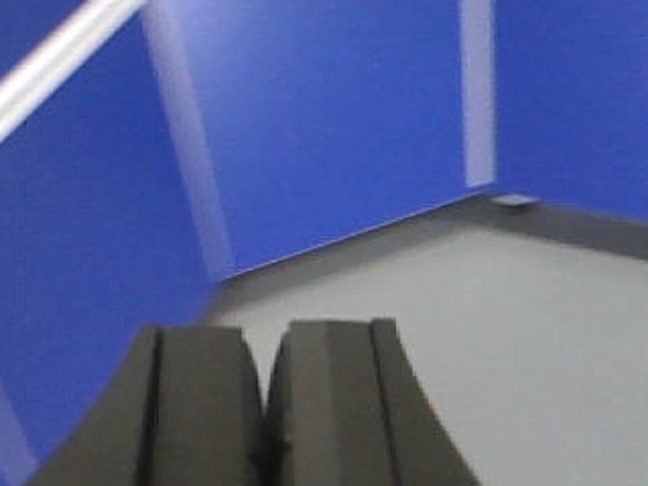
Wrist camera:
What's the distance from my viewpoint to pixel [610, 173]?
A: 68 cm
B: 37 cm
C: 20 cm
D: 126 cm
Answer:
D
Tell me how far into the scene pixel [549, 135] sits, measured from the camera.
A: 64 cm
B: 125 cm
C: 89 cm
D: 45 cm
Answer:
B
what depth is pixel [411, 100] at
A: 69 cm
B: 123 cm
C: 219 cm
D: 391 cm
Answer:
B
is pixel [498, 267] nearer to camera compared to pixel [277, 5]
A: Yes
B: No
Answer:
B
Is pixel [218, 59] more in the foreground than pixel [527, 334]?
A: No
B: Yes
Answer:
B
